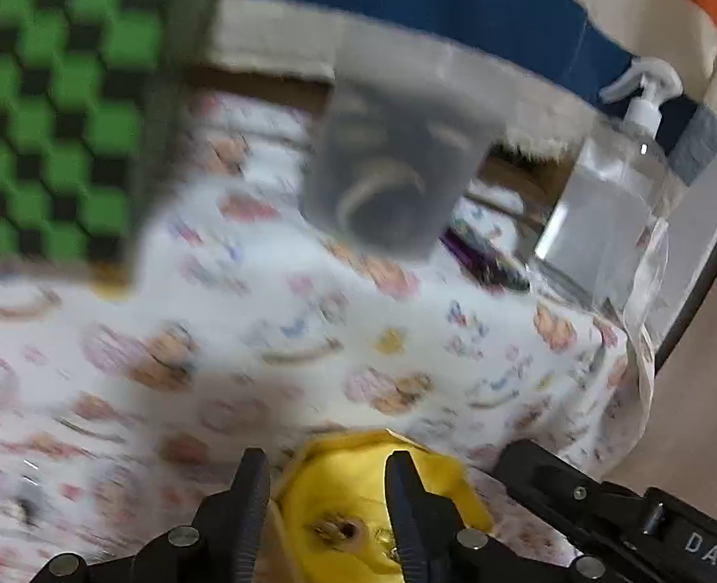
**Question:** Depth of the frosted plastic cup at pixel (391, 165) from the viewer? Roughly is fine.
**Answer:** Somewhere near 18 cm.

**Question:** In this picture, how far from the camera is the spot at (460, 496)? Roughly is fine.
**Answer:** Roughly 21 cm from the viewpoint.

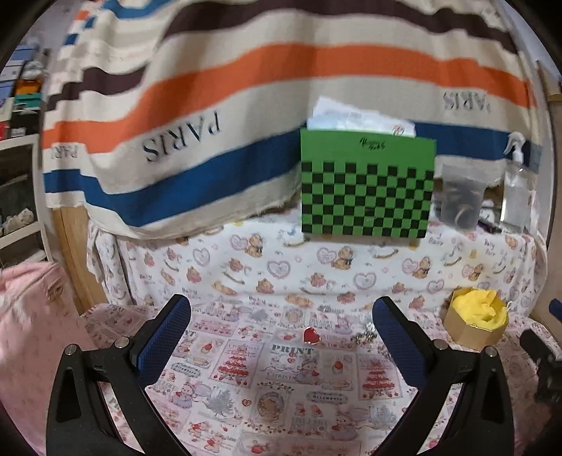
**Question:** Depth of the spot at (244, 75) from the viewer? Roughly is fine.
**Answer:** Somewhere near 23 cm.

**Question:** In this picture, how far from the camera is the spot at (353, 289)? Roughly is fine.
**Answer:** Roughly 31 cm from the viewpoint.

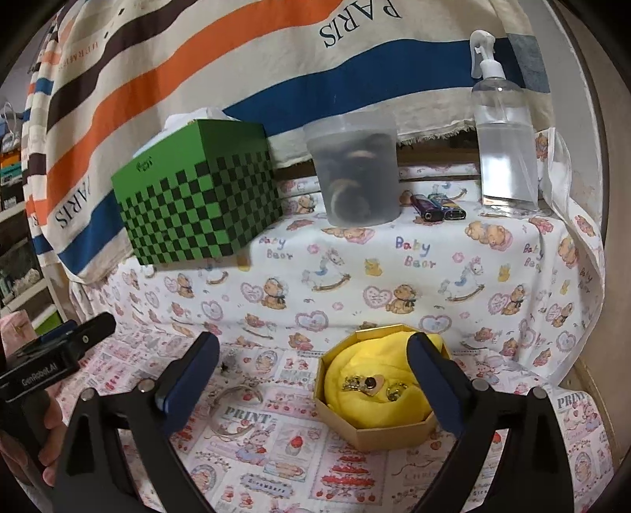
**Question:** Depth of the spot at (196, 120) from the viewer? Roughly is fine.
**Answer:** Somewhere near 16 cm.

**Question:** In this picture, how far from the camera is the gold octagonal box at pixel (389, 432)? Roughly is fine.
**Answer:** Roughly 13 cm from the viewpoint.

